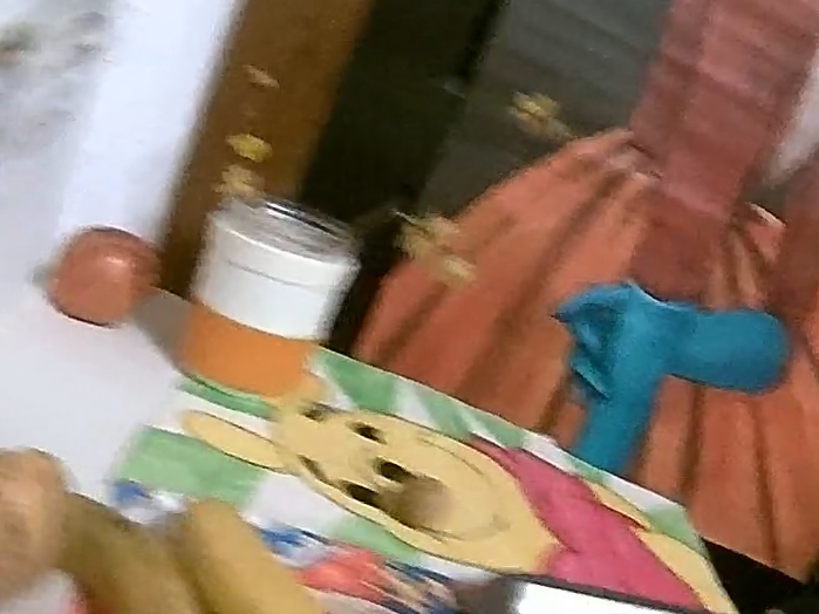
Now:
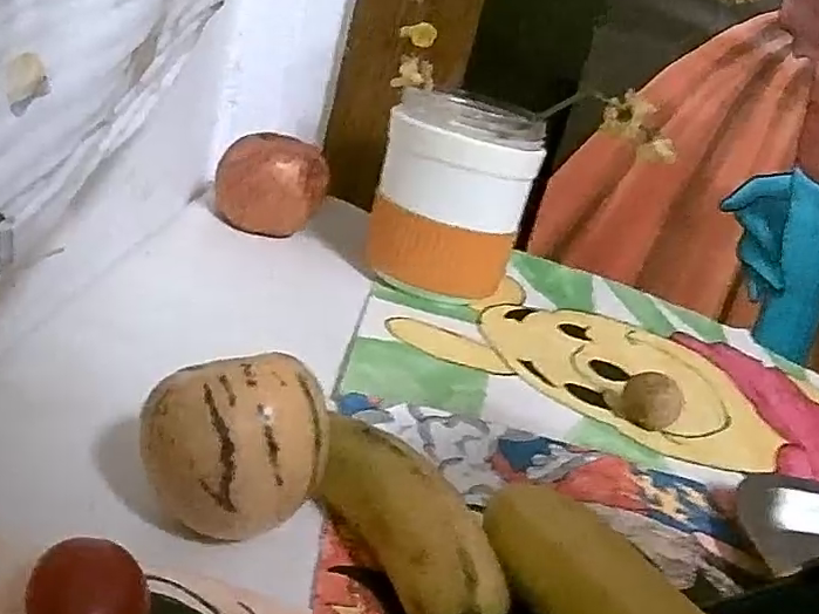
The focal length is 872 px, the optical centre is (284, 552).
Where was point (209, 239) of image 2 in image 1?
[35, 326]
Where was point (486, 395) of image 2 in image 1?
[258, 489]
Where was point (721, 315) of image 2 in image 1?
[540, 419]
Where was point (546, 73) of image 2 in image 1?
[390, 180]
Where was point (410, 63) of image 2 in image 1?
[235, 173]
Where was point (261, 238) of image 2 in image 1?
[87, 325]
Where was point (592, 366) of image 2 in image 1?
[374, 466]
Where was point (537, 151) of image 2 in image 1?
[341, 264]
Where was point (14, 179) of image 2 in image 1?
out of view
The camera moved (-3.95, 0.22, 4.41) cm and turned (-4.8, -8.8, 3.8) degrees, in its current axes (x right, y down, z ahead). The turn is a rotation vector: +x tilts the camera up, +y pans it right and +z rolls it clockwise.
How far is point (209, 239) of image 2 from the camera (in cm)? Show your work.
Match in image 1: (35, 326)
Lens distortion: too large to triangulate
Estimated depth ≈ 44.7 cm
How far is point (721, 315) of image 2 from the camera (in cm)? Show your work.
Match in image 1: (540, 419)
Lens distortion: too large to triangulate
Estimated depth ≈ 72.6 cm
